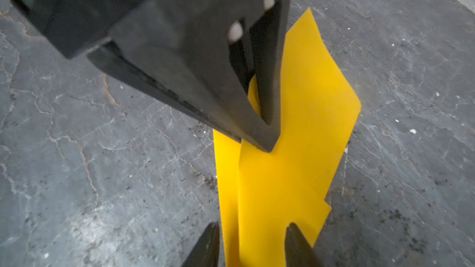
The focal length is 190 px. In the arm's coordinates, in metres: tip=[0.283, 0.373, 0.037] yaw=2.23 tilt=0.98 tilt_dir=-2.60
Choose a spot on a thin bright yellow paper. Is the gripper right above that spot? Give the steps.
Thin bright yellow paper: pixel (322, 90)
Where the gripper would land: (247, 231)
Offset right in the picture ≈ 0.063 m
Offset up in the picture ≈ 0.099 m
Picture right, in the arm's axes = (cos(yaw), sin(yaw)) = (cos(2.23), sin(2.23)) = (-0.612, 0.790)
Picture up, in the arm's axes = (-sin(yaw), cos(yaw)) = (-0.790, -0.612)
Move = offset right · picture right + offset up · picture up = 0.063 · (-0.612, 0.790) + 0.099 · (-0.790, -0.612) = (-0.117, -0.011) m
New position = tip + move = (0.283, 0.373) + (-0.117, -0.011) = (0.166, 0.362) m
Length of the move = √((-0.117)² + (-0.011)²) = 0.118 m
Lined up (within 0.02 m)? 0.118 ≥ 0.02, so no
